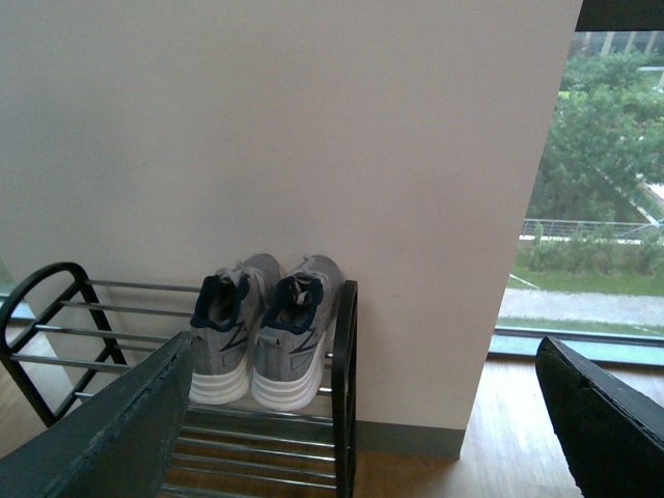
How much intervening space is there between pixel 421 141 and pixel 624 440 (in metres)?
0.512

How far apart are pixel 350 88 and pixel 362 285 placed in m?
0.311

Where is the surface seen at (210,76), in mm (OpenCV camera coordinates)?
(-158, -230, 531)

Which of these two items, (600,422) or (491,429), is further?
(491,429)

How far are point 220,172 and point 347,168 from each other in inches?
7.31

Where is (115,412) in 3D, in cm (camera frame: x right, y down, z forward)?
(-3.7, 2.7, 7.0)

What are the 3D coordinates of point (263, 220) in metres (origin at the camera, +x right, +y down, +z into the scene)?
(-0.107, -0.052, 0.638)

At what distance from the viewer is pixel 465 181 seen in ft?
1.867

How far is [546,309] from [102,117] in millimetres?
1187

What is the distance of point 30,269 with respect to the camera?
75.3 cm

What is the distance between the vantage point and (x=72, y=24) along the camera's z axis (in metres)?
0.516

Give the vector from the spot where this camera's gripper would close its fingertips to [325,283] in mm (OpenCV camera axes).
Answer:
(-17, 17, 449)

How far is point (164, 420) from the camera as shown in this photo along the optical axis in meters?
0.083

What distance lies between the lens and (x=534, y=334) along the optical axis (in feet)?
4.078

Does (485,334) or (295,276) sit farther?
(485,334)

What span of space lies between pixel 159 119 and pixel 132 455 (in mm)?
582

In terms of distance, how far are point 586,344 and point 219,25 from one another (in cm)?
133.1

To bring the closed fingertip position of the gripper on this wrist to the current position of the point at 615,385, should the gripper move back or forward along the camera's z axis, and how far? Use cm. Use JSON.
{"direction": "back", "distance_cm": 2.0}

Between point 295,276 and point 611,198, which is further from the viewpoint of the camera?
point 611,198

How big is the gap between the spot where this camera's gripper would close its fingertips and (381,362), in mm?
717

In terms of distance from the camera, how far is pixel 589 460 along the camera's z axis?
82mm

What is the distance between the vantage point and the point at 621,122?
34.19 inches

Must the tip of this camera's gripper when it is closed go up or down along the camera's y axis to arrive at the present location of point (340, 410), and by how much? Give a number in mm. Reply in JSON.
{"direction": "down", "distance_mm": 180}

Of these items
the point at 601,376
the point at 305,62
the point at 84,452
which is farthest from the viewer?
the point at 305,62

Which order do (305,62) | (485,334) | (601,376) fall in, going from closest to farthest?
1. (601,376)
2. (305,62)
3. (485,334)

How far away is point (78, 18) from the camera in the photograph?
20.14 inches

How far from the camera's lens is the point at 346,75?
1.681 feet
